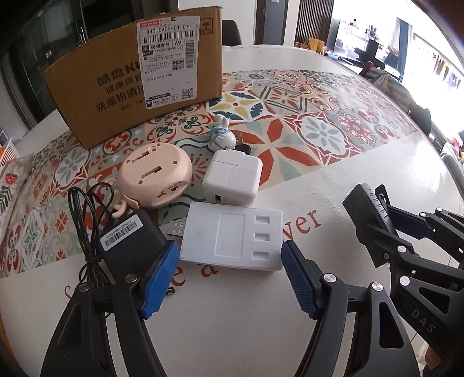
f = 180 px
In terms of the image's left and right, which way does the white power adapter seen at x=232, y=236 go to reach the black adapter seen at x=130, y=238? left
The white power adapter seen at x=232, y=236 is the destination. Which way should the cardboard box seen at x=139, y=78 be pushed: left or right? right
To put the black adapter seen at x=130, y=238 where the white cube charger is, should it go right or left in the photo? right
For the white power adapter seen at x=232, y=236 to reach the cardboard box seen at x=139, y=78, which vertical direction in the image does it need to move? up
